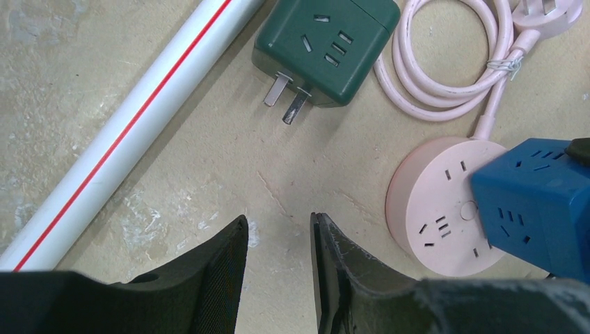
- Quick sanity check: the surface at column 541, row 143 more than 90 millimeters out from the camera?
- yep
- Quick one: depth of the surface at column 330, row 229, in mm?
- approximately 115 millimeters
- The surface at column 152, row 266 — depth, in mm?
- approximately 201 millimeters
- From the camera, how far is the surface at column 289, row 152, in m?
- approximately 0.205 meters
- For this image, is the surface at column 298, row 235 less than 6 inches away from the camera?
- nope
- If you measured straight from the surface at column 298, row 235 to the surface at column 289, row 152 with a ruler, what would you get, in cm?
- approximately 6.1 centimeters
